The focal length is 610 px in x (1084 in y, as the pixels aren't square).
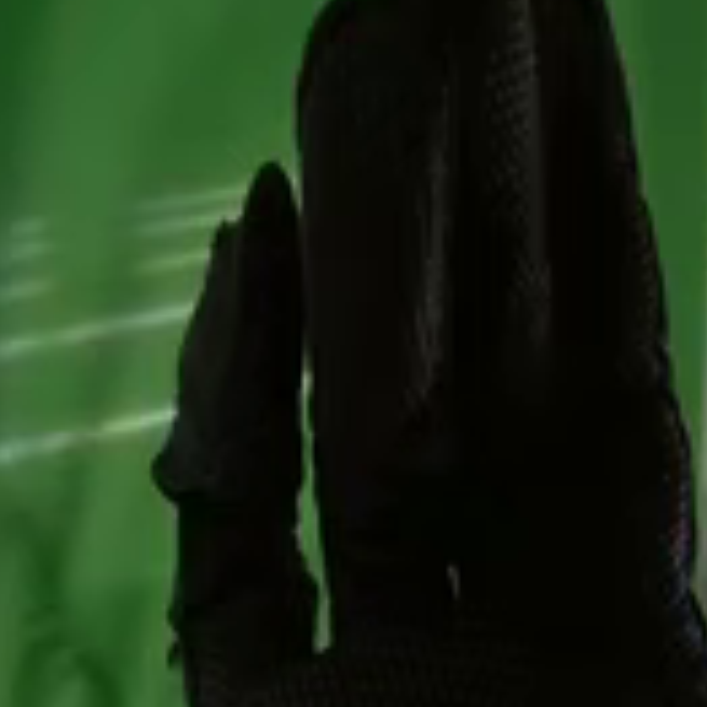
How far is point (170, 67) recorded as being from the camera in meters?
1.211

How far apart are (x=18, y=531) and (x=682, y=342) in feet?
4.623

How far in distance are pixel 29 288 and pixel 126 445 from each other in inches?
9.15

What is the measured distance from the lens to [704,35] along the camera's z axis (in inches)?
48.14

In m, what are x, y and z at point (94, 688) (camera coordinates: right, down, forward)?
(-0.511, 0.378, 1.320)

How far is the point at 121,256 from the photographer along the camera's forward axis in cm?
123.7

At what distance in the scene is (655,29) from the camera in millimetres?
1206

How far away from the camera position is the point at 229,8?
3.982ft

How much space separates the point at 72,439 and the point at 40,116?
13.44 inches

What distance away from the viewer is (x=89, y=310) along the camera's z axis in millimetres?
1236

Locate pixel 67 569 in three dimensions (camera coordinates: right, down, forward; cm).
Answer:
(-54.6, 23.5, 128.2)

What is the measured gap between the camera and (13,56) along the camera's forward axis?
1162mm

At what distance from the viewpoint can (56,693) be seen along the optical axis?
4.285ft

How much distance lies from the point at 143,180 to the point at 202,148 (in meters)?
0.113

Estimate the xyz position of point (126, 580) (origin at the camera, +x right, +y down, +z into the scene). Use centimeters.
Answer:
(-44.5, 25.5, 130.7)

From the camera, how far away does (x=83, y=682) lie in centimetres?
131.4

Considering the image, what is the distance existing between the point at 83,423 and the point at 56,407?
0.158ft
